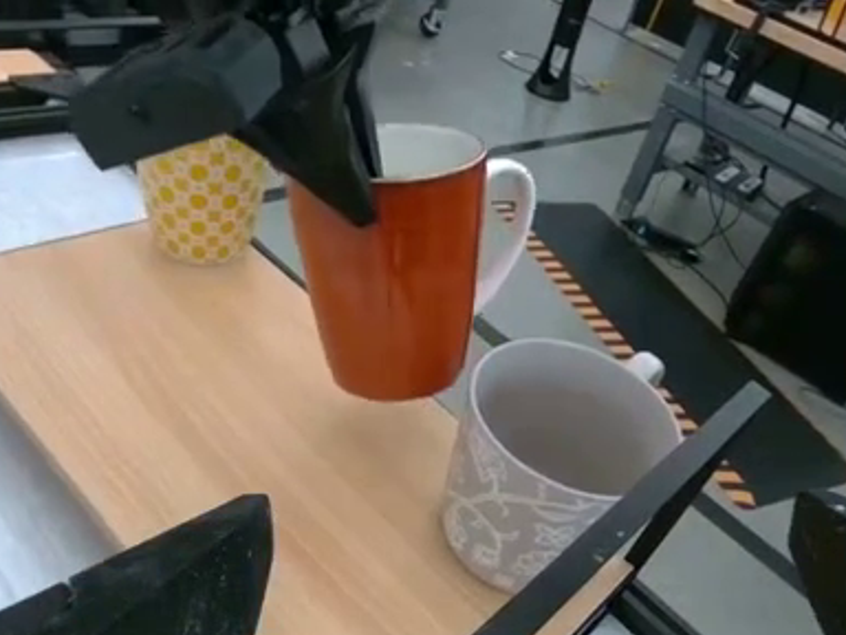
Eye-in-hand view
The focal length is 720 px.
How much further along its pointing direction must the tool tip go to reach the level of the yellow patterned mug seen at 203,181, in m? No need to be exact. 0.35 m more.
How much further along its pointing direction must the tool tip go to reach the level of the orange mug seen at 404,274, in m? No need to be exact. 0.20 m more.
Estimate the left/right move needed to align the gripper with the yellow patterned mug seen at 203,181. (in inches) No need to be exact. Roughly 7 in to the left for the yellow patterned mug seen at 203,181.
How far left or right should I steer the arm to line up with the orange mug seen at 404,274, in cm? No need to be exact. 3 cm to the left or so.
